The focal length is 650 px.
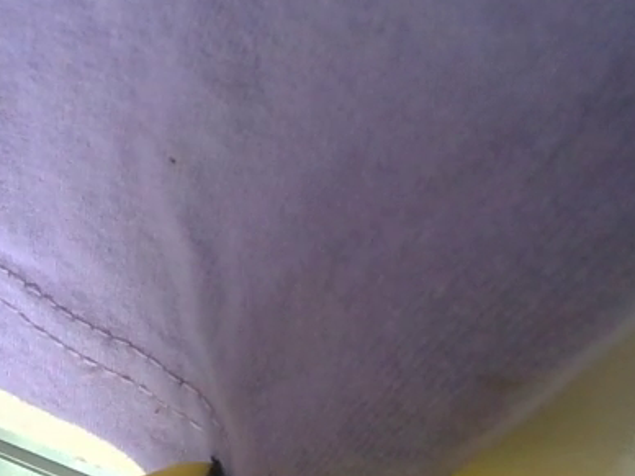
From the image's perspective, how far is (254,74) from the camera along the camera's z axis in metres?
0.072

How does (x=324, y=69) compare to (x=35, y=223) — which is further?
(x=35, y=223)

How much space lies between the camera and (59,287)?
100 mm

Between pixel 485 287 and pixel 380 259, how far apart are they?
12 mm

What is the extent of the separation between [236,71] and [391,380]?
0.041 metres

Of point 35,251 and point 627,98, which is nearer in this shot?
point 627,98

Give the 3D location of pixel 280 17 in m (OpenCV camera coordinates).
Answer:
(-0.004, -0.023, 0.068)

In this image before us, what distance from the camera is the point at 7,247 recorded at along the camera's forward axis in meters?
0.100

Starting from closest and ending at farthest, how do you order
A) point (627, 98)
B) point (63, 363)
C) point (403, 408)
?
point (627, 98), point (403, 408), point (63, 363)

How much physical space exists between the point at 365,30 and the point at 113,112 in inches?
1.39

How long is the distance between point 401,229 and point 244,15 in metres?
0.029

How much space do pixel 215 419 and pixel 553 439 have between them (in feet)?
0.152

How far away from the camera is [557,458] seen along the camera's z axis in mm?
82

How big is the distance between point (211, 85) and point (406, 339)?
3.7cm

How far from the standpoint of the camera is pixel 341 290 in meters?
0.079

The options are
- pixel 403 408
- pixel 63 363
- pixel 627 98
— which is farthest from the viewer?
pixel 63 363

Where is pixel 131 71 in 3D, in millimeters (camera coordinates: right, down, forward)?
(-23, -20, 78)

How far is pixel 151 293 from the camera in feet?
0.301

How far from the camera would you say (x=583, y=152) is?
0.062m

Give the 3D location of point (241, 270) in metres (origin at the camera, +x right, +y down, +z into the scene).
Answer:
(-0.010, 0.004, 0.084)

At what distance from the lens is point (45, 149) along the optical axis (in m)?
0.088

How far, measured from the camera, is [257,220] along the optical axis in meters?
0.080

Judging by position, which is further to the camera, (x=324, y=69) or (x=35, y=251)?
(x=35, y=251)
